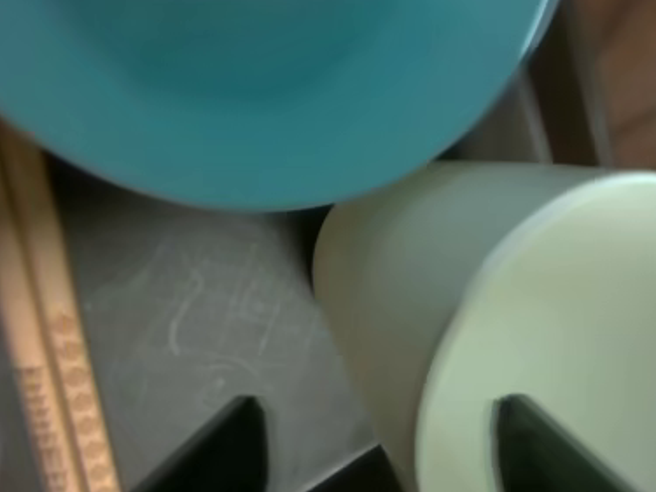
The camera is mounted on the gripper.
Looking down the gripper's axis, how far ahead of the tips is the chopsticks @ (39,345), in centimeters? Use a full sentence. The forward distance from the fingertips along the tool axis to the chopsticks @ (39,345) is 4.1 centimeters.
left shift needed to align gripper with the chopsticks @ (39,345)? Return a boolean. True
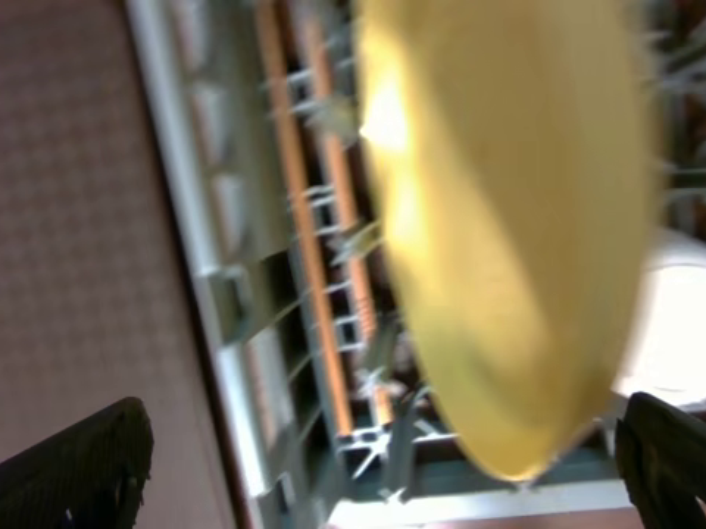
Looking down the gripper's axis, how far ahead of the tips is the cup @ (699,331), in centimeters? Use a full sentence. The forward distance from the fingertips along the tool axis to the cup @ (699,331) is 6.3 centimeters.
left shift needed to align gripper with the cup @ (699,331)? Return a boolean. False
